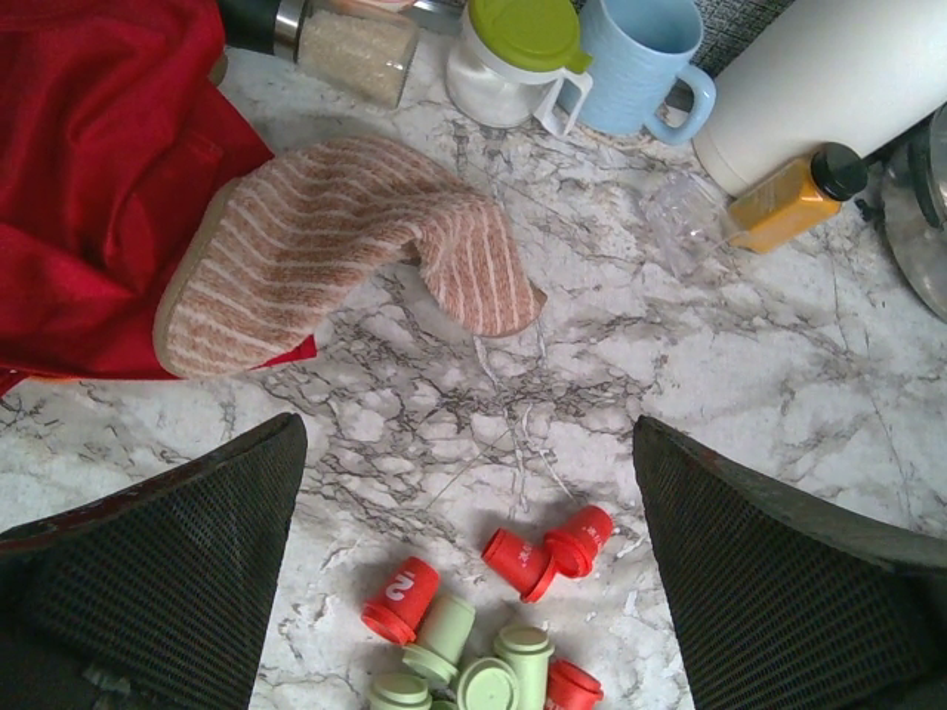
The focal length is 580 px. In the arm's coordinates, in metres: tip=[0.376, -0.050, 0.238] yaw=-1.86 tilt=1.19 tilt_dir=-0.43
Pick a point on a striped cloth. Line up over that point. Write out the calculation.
Striped cloth: pixel (333, 210)
Spot straight below the gripper: (344, 489)
Offset right in the image ~ -0.022 m
Offset up in the image ~ 0.156 m
Image right, in the arm's axes = (cos(yaw), sin(yaw)) = (cos(-1.86), sin(-1.86)) = (-0.285, -0.958)
Image up, in the arm's axes = (-sin(yaw), cos(yaw)) = (0.958, -0.285)
Move = offset right * image right + offset up * image up = -0.022 * (-0.285, -0.958) + 0.156 * (0.958, -0.285) = (0.156, -0.023) m
New position = tip + move = (0.376, -0.050) + (0.156, -0.023) = (0.532, -0.073) m
Distance to move = sqrt(0.156**2 + (-0.023)**2) = 0.158 m
Lined up already (within 0.02 m)? 0.158 >= 0.02, so no
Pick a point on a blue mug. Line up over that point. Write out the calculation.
Blue mug: pixel (619, 102)
Spot straight below the gripper: (344, 489)
Offset right in the image ~ 0.194 m
Offset up in the image ~ 0.303 m
Image right, in the arm's axes = (cos(yaw), sin(yaw)) = (cos(-1.86), sin(-1.86)) = (-0.285, -0.958)
Image up, in the arm's axes = (-sin(yaw), cos(yaw)) = (0.958, -0.285)
Move = offset right * image right + offset up * image up = 0.194 * (-0.285, -0.958) + 0.303 * (0.958, -0.285) = (0.235, -0.272) m
New position = tip + move = (0.376, -0.050) + (0.235, -0.272) = (0.611, -0.322) m
Distance to move = sqrt(0.235**2 + (-0.272)**2) = 0.359 m
Lined up already (within 0.02 m)? 0.359 >= 0.02, so no
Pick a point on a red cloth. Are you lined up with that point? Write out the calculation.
Red cloth: pixel (120, 139)
Spot straight below the gripper: (344, 489)
Offset right in the image ~ -0.140 m
Offset up in the image ~ 0.182 m
Image right, in the arm's axes = (cos(yaw), sin(yaw)) = (cos(-1.86), sin(-1.86)) = (-0.285, -0.958)
Image up, in the arm's axes = (-sin(yaw), cos(yaw)) = (0.958, -0.285)
Move = offset right * image right + offset up * image up = -0.140 * (-0.285, -0.958) + 0.182 * (0.958, -0.285) = (0.214, 0.082) m
New position = tip + move = (0.376, -0.050) + (0.214, 0.082) = (0.590, 0.032) m
Distance to move = sqrt(0.214**2 + 0.082**2) = 0.229 m
Lined up (within 0.02 m)? 0.229 >= 0.02, so no
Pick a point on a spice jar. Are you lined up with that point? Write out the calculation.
Spice jar: pixel (810, 188)
Spot straight below the gripper: (344, 489)
Offset right in the image ~ 0.329 m
Offset up in the image ~ 0.225 m
Image right, in the arm's axes = (cos(yaw), sin(yaw)) = (cos(-1.86), sin(-1.86)) = (-0.285, -0.958)
Image up, in the arm's axes = (-sin(yaw), cos(yaw)) = (0.958, -0.285)
Move = offset right * image right + offset up * image up = 0.329 * (-0.285, -0.958) + 0.225 * (0.958, -0.285) = (0.122, -0.379) m
New position = tip + move = (0.376, -0.050) + (0.122, -0.379) = (0.498, -0.429) m
Distance to move = sqrt(0.122**2 + (-0.379)**2) = 0.398 m
Lined up (within 0.02 m)? 0.398 >= 0.02, so no
